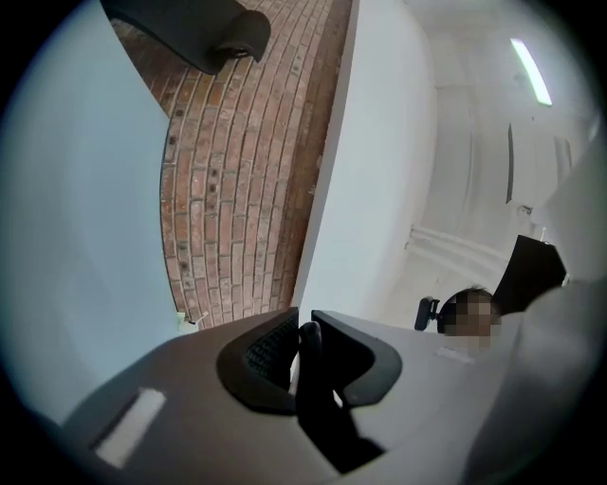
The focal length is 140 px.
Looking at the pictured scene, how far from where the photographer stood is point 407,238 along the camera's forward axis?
1.373 metres

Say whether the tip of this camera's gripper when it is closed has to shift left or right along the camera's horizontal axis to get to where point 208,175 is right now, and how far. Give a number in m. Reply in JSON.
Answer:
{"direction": "left", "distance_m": 0.376}

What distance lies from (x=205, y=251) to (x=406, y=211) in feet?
5.013

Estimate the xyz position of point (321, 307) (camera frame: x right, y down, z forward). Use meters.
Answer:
(0.122, 0.448, 0.919)

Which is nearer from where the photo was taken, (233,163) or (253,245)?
(233,163)

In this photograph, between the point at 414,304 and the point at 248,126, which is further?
the point at 414,304

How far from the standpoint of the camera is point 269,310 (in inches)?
34.88

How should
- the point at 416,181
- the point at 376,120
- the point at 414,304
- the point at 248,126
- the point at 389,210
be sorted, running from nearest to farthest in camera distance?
the point at 248,126 → the point at 376,120 → the point at 389,210 → the point at 416,181 → the point at 414,304

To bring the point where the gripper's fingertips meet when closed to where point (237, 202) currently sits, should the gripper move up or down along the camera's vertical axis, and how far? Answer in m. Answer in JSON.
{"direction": "up", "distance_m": 0.219}

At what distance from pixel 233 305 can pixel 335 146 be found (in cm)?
97.4

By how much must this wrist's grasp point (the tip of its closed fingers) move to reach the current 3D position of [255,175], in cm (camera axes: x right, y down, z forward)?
(-21.3, -33.4, 45.3)

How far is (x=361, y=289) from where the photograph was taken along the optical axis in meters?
1.146

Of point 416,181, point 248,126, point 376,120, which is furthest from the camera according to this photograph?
point 416,181

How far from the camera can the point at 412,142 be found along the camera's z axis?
87.9 cm

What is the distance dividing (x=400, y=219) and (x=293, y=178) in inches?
40.21

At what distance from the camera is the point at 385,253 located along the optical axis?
115.8cm

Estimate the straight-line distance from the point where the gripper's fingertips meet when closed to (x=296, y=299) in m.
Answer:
0.796

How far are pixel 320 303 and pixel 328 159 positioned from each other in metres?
0.837

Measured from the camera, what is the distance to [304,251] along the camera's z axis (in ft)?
2.540

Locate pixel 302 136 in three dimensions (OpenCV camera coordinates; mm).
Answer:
(-9, -500, 596)

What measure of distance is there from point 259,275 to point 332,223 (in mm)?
474

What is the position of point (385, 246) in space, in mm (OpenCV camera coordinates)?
(686, 45, 1115)

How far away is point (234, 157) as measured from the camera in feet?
1.612

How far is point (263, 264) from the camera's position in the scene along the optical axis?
739mm

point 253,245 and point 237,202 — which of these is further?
point 253,245

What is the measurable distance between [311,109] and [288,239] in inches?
26.87

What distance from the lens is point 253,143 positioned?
1.662 feet
